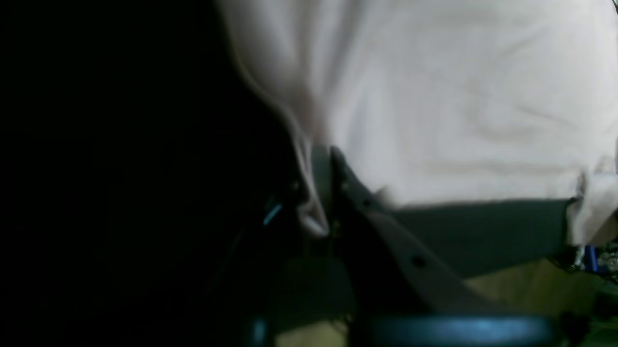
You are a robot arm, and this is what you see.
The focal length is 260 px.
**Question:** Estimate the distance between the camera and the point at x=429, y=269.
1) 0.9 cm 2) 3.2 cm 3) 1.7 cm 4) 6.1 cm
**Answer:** 4)

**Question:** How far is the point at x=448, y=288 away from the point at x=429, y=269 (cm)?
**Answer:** 0.6 cm.

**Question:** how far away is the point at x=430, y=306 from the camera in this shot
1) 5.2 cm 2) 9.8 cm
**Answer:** 1)

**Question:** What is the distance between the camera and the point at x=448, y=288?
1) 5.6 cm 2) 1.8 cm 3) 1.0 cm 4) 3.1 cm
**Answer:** 1)

